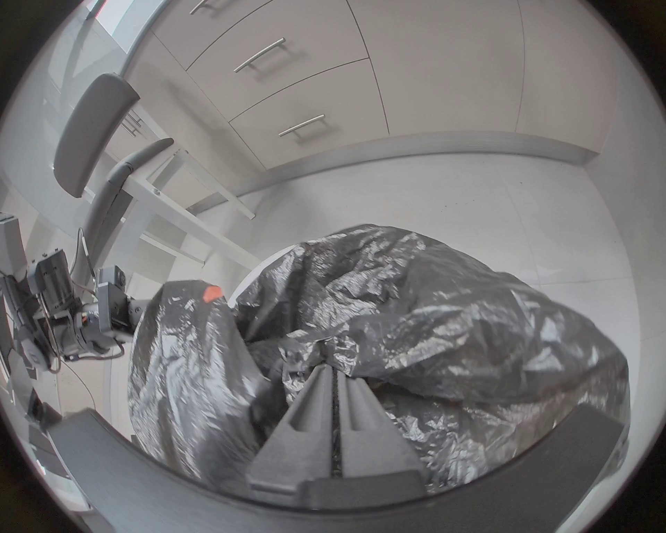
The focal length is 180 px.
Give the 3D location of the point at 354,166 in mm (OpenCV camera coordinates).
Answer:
(81, -364, 600)

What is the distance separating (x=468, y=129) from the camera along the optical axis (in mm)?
337

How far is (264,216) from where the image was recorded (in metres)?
0.677

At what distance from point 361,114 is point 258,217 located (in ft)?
1.724

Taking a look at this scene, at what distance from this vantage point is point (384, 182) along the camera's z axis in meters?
0.511

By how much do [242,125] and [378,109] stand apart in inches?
16.34

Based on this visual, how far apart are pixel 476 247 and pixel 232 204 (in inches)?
40.66

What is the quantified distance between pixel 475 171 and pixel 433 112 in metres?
0.212

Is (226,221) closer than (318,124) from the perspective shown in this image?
No

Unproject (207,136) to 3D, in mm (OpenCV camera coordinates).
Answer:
(-445, -462, 470)

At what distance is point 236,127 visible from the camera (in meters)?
0.447

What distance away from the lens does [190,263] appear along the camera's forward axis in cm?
79.0

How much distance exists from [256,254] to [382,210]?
17.02 inches

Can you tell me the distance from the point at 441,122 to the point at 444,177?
0.513 feet

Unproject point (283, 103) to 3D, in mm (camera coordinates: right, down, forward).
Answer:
(-134, -444, 378)

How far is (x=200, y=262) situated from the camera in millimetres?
723

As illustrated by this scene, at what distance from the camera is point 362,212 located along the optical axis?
0.494 metres

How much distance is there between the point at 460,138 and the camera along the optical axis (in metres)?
0.406

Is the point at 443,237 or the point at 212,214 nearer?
the point at 443,237

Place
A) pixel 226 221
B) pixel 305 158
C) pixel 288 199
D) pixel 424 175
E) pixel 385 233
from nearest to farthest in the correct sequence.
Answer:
pixel 385 233 < pixel 424 175 < pixel 305 158 < pixel 288 199 < pixel 226 221

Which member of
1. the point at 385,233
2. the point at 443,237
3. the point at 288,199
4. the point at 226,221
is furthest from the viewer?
the point at 226,221

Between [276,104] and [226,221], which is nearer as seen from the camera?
[276,104]

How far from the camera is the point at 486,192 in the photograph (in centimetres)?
36.9
